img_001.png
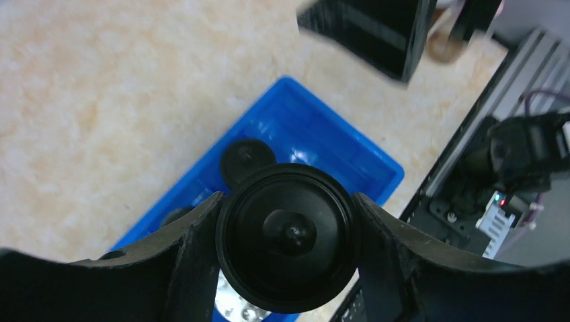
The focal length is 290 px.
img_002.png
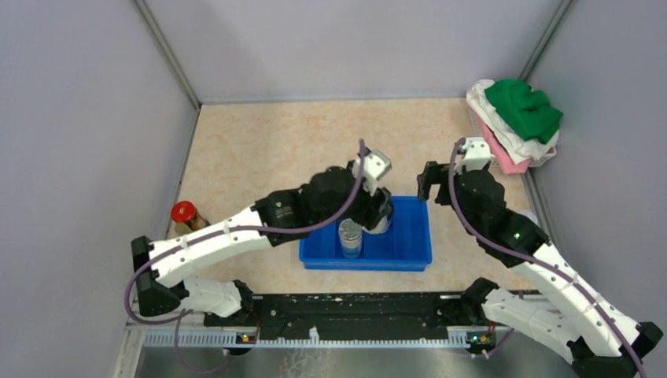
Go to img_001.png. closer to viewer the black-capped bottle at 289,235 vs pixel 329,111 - The black-capped bottle at 289,235
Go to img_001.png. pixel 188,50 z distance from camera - 18 inches
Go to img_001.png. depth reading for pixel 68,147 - 16 inches
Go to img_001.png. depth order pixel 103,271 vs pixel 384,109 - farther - Pixel 384,109
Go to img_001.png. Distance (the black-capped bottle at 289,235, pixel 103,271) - 3 inches
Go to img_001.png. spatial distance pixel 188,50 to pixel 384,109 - 13 inches
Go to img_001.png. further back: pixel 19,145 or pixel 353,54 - Pixel 19,145
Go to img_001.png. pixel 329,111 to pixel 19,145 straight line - 17 inches
